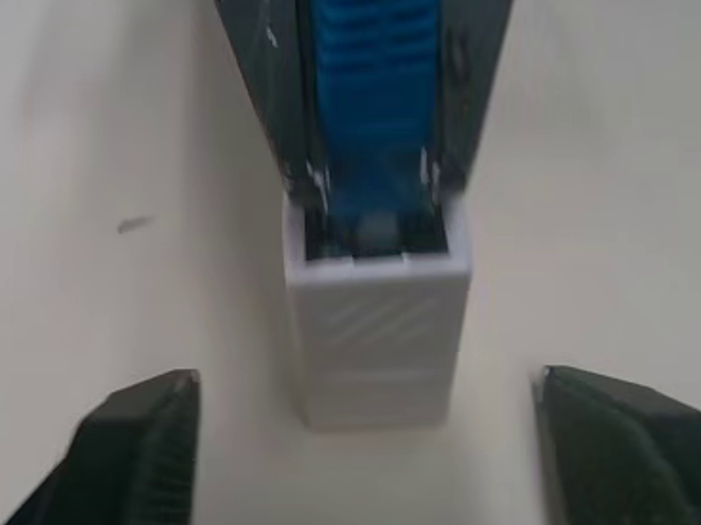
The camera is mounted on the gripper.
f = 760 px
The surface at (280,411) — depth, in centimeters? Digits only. 10.6
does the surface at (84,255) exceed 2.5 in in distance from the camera yes
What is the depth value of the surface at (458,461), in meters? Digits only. 0.102
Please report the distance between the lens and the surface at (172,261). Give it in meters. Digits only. 0.122
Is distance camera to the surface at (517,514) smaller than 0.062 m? no
